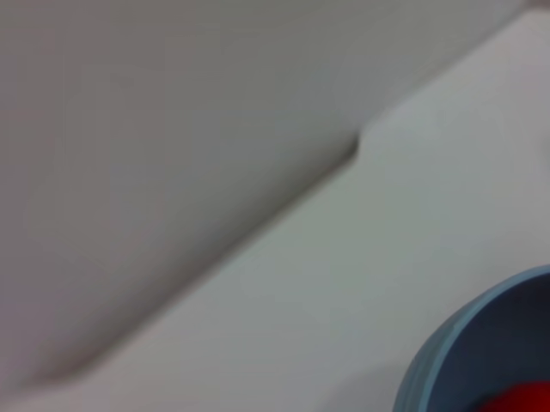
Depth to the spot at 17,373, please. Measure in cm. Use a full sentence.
The spot at 17,373 appears at a camera distance of 35.5 centimetres.
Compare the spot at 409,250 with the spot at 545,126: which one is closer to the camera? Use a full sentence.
Measured from the camera, the closer of the spot at 409,250 and the spot at 545,126 is the spot at 409,250.
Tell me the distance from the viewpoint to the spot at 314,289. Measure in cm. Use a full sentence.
In this image, the depth of the spot at 314,289 is roughly 39.7 centimetres.
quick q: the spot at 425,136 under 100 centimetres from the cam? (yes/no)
Yes.
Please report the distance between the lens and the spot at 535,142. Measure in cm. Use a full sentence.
Along the camera's viewing axis, the spot at 535,142 is 50.5 centimetres out.
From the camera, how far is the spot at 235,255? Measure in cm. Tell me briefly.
The spot at 235,255 sits 43.6 centimetres from the camera.
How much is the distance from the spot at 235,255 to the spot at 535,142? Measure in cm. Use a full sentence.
distance from the spot at 235,255 to the spot at 535,142 is roughly 30.9 centimetres
